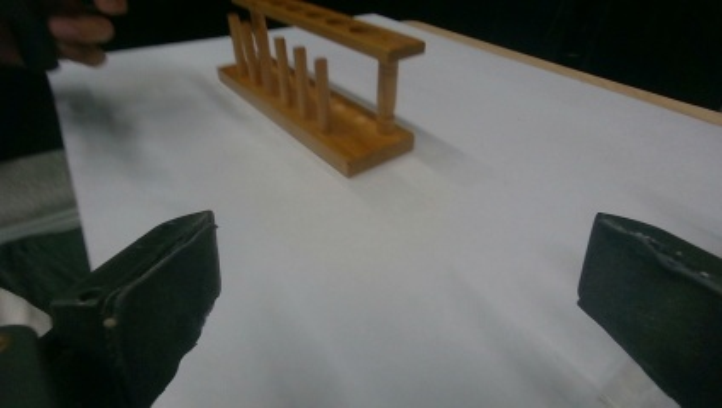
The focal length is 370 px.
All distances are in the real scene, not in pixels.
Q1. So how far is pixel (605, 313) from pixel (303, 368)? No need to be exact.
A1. My estimate is 5 inches.

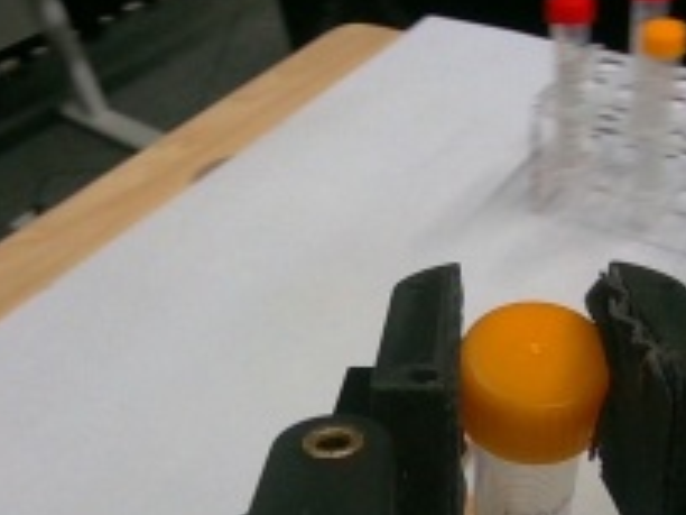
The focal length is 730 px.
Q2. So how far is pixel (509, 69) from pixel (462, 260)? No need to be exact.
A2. My estimate is 9 inches.

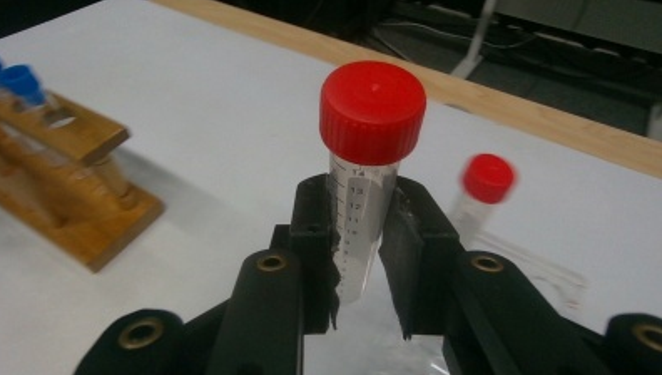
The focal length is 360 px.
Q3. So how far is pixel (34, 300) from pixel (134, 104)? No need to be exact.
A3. My estimate is 9 inches.

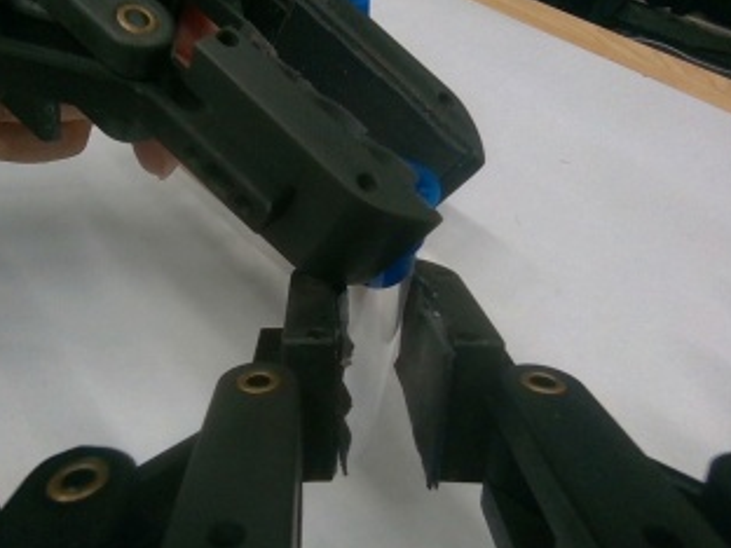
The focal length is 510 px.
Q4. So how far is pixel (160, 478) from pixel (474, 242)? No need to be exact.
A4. My estimate is 10 inches.

